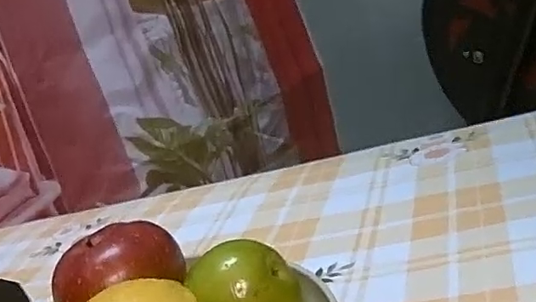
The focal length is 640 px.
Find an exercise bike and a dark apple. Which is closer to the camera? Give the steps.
Exercise bike: pixel (528, 24), depth ~ 107.0 cm
Dark apple: pixel (122, 250), depth ~ 25.4 cm
Compare the depths: 25.4 < 107.0
Answer: dark apple
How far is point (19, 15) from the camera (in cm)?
78.0
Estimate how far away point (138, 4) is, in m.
0.874
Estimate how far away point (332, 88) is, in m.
1.527
